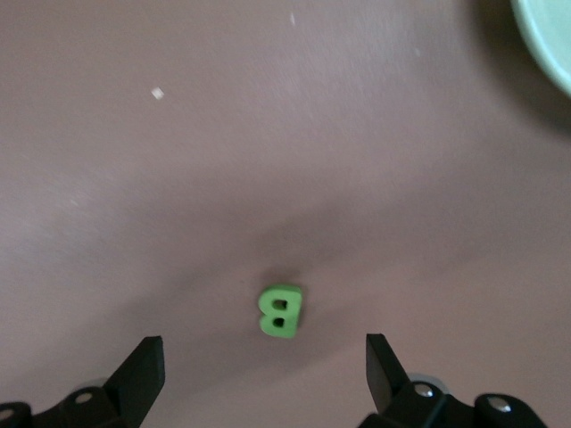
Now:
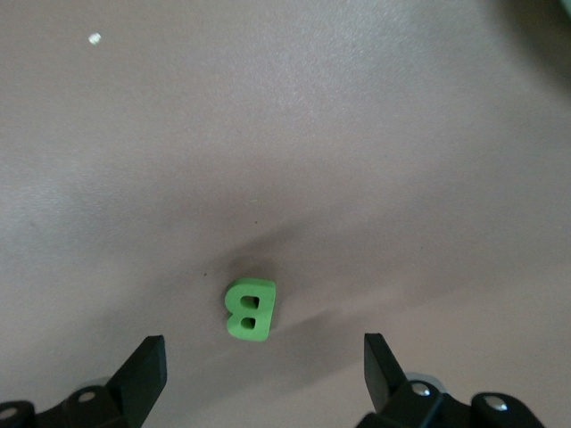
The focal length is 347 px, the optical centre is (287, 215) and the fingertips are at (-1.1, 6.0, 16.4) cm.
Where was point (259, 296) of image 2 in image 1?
[287, 299]
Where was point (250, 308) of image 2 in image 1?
[279, 309]
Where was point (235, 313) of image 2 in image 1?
[267, 313]
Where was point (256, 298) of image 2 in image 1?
[285, 301]
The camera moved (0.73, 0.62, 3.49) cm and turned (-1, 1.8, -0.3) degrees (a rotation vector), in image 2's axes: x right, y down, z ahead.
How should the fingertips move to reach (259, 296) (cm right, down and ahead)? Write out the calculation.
Same point in image 1: (287, 299)
Lens distortion: small
Corrected for the turn = (287, 299) rotated by (1, -1.8, 0.3) degrees = (276, 293)
Parallax in x = 276 - 259 = 17 px
Pixels from centre = 276 - 287 = -11 px
Depth = (focal length * move right - pixels from centre * move ahead) / parallax = (347 * 0.73 - (-11) * 3.49) / 17 = (253.31 - (-38.39)) / 17 = 291.7 / 17 = 17.2 cm
Right of the camera = (x - centre x) * depth / focal length = (259 - 287) * 17.2 / 347 = -1.4 cm
Down from the camera = (y - centre y) * depth / focal length = (296 - 215) * 17.2 / 347 = 4.0 cm
Offset = (right, down, depth) - fingertips = (-1.4, 4.0, 17.2) - (-1.1, 6.0, 16.4) = (-0.3, -2.0, 0.8) cm
Between the fingers? no
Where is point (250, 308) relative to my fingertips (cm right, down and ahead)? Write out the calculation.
Same point in image 1: (279, 309)
Lens distortion: small
Corrected for the turn = (279, 309) rotated by (1, -1.8, 0.3) degrees = (268, 303)
Parallax in x = 268 - 250 = 18 px
Pixels from centre = 268 - 287 = -19 px
Depth = (focal length * move right - pixels from centre * move ahead) / parallax = (347 * 0.73 - (-19) * 3.49) / 18 = (253.31 - (-66.31)) / 18 = 319.62 / 18 = 17.8 cm
Right of the camera = (x - centre x) * depth / focal length = (250 - 287) * 17.8 / 347 = -1.9 cm
Down from the camera = (y - centre y) * depth / focal length = (308 - 215) * 17.8 / 347 = 4.8 cm
Offset = (right, down, depth) - fingertips = (-1.9, 4.8, 17.8) - (-1.1, 6.0, 16.4) = (-0.8, -1.2, 1.4) cm
Between the fingers? maybe
